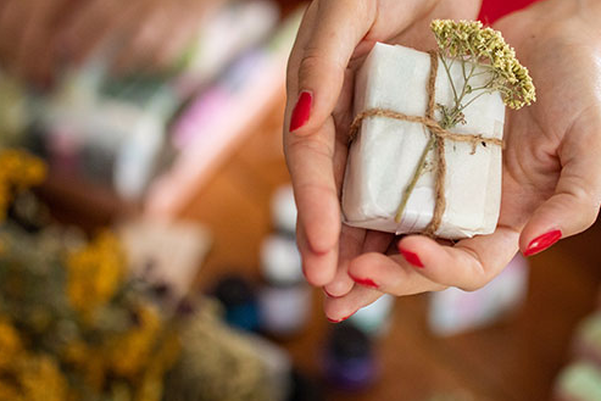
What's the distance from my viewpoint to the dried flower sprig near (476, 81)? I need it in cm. ~39.2 centimetres
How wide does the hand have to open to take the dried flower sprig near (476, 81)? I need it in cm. ~3.6 centimetres
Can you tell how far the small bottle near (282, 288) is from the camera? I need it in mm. ~661 millimetres
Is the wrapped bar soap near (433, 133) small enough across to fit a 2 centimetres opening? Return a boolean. false
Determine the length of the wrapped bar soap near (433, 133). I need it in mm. ~81 millimetres
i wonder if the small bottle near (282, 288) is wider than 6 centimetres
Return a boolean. false
